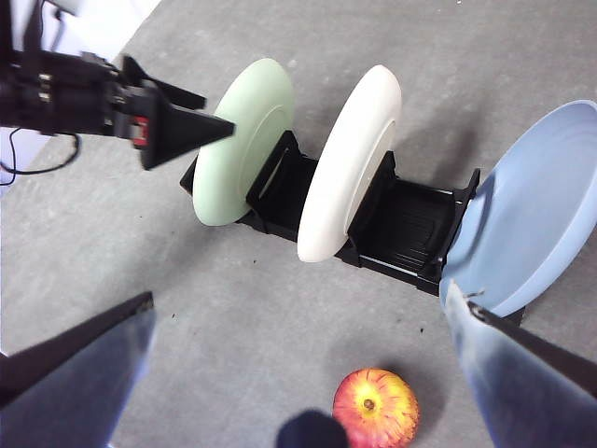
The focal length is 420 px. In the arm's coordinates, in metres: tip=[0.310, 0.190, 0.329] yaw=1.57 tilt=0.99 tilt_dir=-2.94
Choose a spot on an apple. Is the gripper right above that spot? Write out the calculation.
Apple: at (377, 408)
Spot straight below the gripper: (397, 426)
Offset right in the picture ~ -0.015 m
Offset up in the picture ~ 0.013 m
Picture right, in the arm's axes = (cos(yaw), sin(yaw)) = (cos(1.57), sin(1.57)) = (0.001, 1.000)
Picture up, in the arm's axes = (-sin(yaw), cos(yaw)) = (-1.000, 0.001)
Move = offset right * picture right + offset up * picture up = -0.015 * (0.001, 1.000) + 0.013 * (-1.000, 0.001) = (-0.013, -0.015) m
New position = tip + move = (0.310, 0.190) + (-0.013, -0.015) = (0.297, 0.175) m
Distance to move = sqrt((-0.013)**2 + (-0.015)**2) = 0.01985 m
Lined up (within 0.02 m)? 0.01985 < 0.02, so yes
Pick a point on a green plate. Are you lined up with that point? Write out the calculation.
Green plate: at (246, 140)
Spot straight below the gripper: (397, 426)
Offset right in the picture ~ -0.107 m
Offset up in the picture ~ 0.248 m
Picture right, in the arm's axes = (cos(yaw), sin(yaw)) = (cos(1.57), sin(1.57)) = (0.001, 1.000)
Picture up, in the arm's axes = (-sin(yaw), cos(yaw)) = (-1.000, 0.001)
Move = offset right * picture right + offset up * picture up = -0.107 * (0.001, 1.000) + 0.248 * (-1.000, 0.001) = (-0.248, -0.107) m
New position = tip + move = (0.310, 0.190) + (-0.248, -0.107) = (0.062, 0.083) m
Distance to move = sqrt((-0.248)**2 + (-0.107)**2) = 0.270 m
Lined up (within 0.02 m)? 0.270 >= 0.02, so no
